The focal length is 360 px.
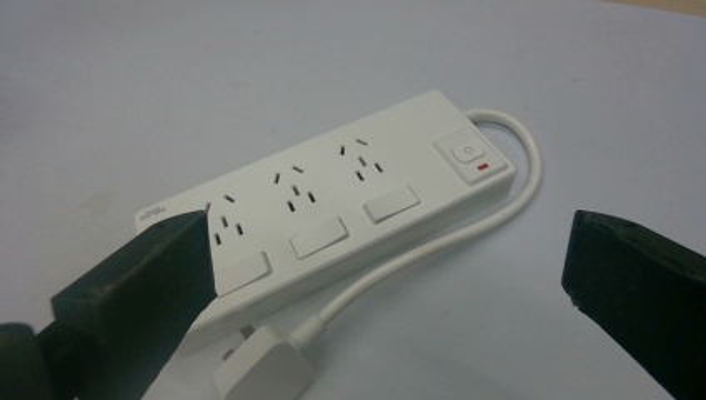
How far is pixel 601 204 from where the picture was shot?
8.65 inches

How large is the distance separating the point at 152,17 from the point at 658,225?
48.7cm

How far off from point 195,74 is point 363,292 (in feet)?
0.86

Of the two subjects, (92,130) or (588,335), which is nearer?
(588,335)

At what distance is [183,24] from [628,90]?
414 mm

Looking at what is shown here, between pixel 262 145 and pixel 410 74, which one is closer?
pixel 262 145

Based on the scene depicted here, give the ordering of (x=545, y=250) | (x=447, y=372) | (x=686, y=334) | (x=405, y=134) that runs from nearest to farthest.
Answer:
(x=686, y=334), (x=447, y=372), (x=545, y=250), (x=405, y=134)

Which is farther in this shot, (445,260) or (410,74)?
(410,74)

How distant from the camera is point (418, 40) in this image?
12.88 inches

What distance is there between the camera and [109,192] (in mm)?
257

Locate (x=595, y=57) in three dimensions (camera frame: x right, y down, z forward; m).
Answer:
(0.199, -0.116, 0.294)

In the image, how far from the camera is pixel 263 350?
0.15 metres

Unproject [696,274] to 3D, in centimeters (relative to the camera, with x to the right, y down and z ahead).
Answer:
(5.9, 1.3, 6.2)

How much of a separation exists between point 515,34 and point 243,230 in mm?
290

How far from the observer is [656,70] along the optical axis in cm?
28.0

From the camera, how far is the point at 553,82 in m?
0.28

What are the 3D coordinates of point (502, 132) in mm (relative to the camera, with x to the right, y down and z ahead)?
(107, -48, 257)

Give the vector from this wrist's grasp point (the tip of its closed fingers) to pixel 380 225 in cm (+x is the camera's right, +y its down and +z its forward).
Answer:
(0.6, 0.8, 8.4)

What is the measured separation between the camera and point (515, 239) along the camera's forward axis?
211mm

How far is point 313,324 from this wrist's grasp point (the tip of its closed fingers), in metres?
0.09

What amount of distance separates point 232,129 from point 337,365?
0.631 ft

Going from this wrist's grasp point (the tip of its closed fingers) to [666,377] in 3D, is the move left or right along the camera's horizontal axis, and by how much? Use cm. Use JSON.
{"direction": "right", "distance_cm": 5.1}

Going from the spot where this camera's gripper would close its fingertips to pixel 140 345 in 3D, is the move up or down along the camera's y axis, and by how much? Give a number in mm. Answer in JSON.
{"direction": "down", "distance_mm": 20}

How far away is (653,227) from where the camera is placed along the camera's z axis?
0.683 feet

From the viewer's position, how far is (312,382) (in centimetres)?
17.7

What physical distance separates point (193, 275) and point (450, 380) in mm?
142

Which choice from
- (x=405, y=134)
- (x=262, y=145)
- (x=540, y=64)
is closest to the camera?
(x=405, y=134)
